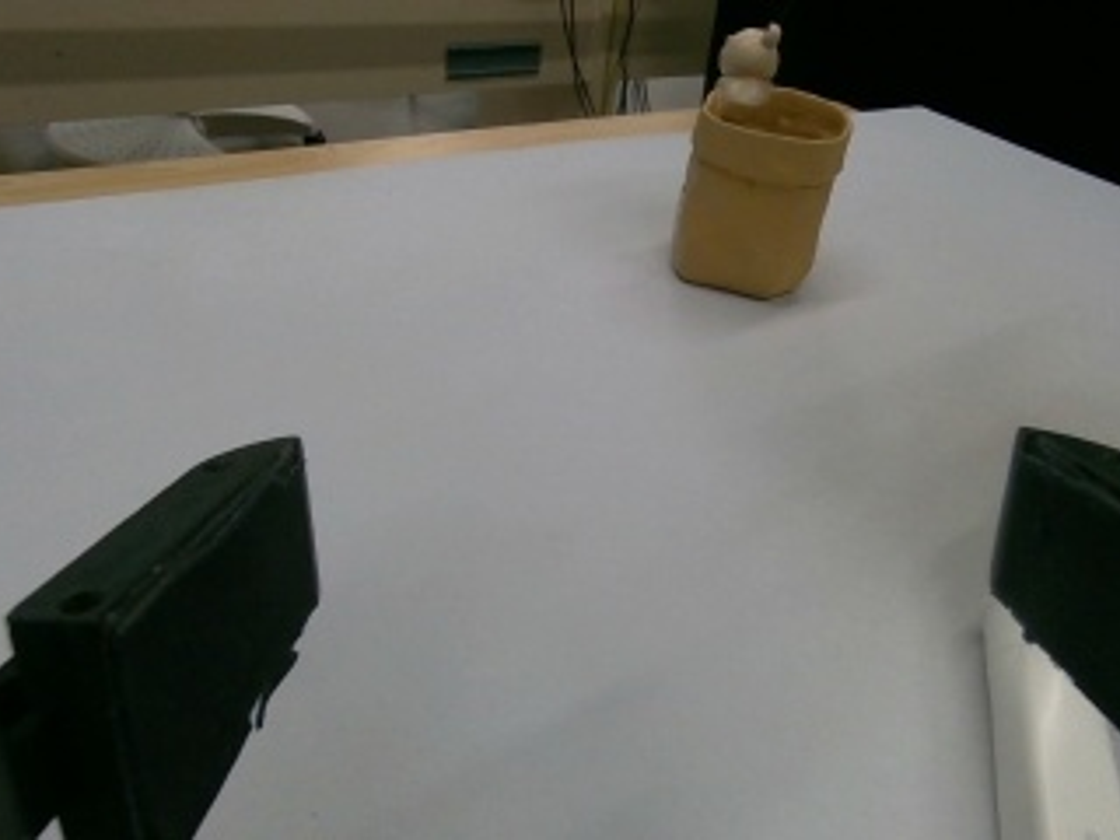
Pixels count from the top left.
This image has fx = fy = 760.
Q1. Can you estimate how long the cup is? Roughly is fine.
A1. about 0.10 metres

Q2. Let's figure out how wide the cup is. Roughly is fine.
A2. about 0.06 metres

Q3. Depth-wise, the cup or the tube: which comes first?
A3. the tube

